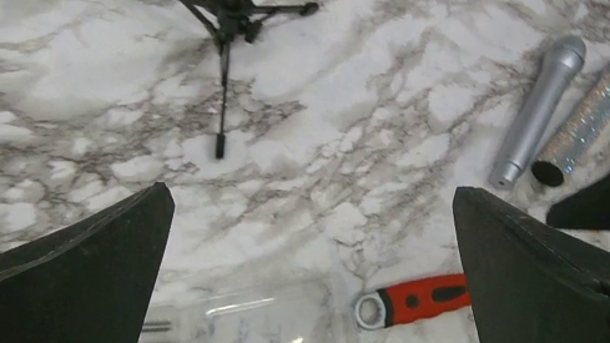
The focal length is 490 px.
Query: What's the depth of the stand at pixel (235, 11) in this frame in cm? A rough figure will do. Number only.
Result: 41
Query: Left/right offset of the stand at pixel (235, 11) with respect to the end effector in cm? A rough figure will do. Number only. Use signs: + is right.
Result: -8
